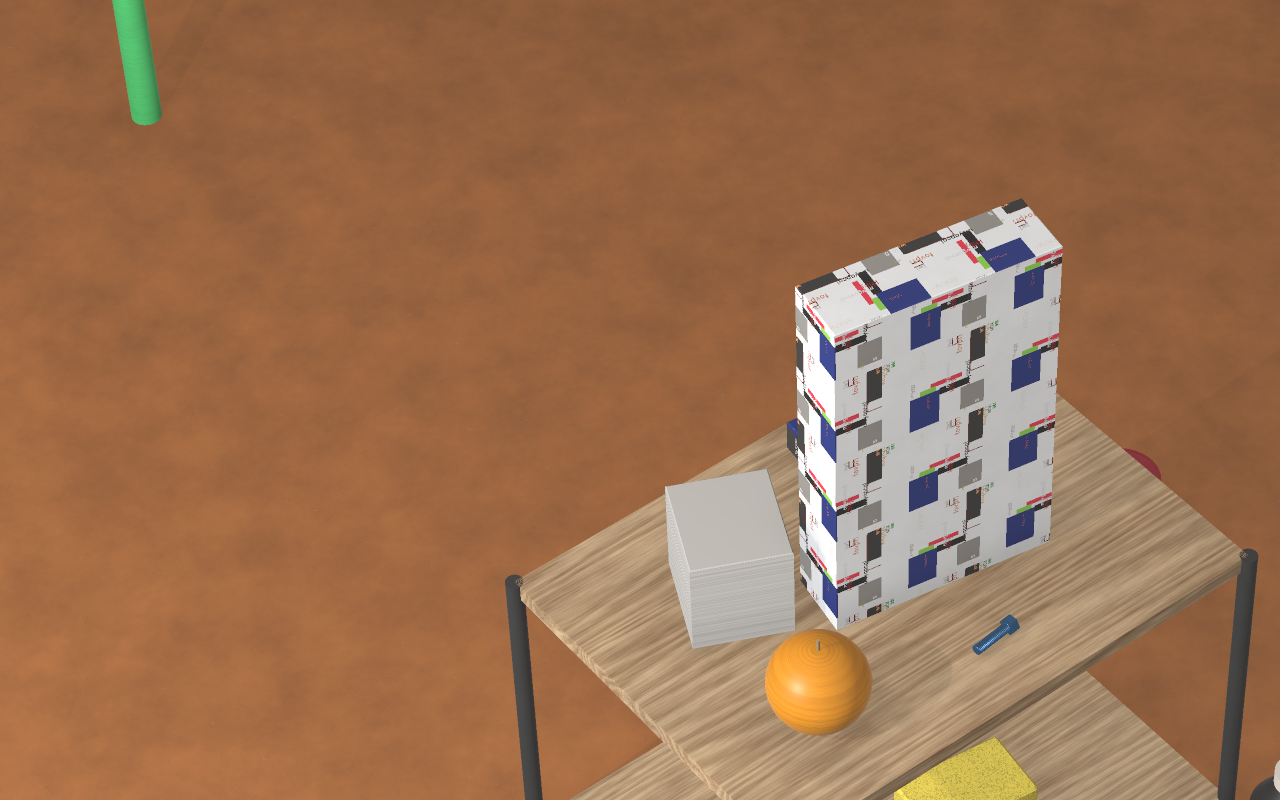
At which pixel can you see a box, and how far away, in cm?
(730, 558), 302.8 cm

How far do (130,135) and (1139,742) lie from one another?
1.141 metres

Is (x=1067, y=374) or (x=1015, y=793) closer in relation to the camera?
(x=1015, y=793)

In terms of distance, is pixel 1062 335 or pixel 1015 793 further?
pixel 1062 335

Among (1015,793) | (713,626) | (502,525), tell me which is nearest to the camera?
(713,626)

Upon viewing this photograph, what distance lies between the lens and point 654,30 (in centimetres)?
399.4

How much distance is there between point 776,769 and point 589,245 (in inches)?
35.39

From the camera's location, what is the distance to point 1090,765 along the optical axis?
3.348 meters

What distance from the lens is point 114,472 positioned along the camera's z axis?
3.627 meters

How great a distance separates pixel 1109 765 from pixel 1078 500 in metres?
0.281

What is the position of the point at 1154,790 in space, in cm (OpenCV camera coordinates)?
(39.8, 30.2, 332.9)

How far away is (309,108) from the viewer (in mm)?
3937

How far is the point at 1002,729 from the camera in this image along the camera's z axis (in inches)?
132.94

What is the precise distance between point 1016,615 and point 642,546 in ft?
0.917

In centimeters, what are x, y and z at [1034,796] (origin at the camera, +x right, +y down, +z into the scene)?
(30.2, 30.4, 329.9)

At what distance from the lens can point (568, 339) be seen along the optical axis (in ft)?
12.193

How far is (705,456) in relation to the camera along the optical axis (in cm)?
361.4

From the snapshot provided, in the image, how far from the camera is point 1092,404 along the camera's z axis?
3.638 metres
